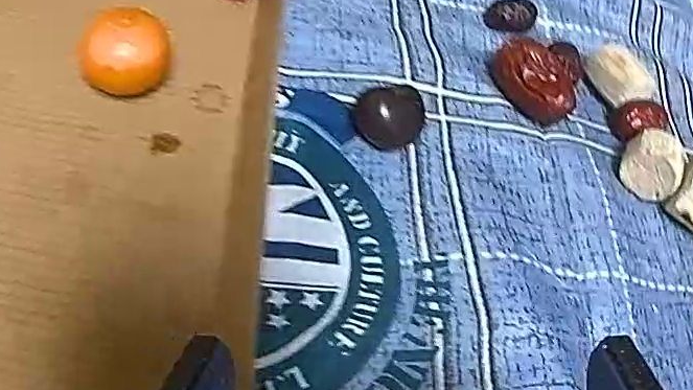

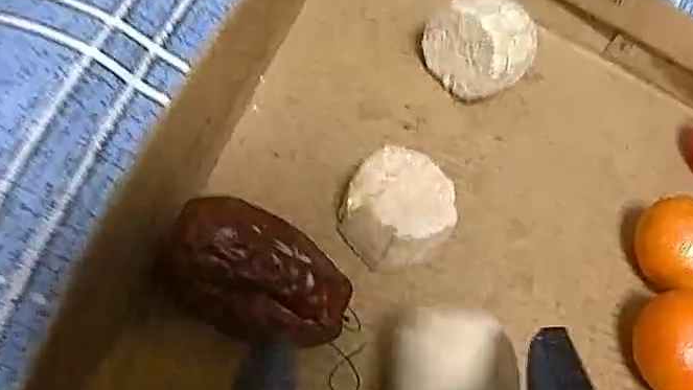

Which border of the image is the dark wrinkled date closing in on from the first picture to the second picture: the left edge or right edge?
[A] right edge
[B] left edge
[B] left edge
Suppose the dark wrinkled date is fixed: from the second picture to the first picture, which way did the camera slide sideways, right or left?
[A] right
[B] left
[B] left
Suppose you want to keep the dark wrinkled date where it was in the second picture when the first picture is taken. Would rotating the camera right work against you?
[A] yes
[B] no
[B] no
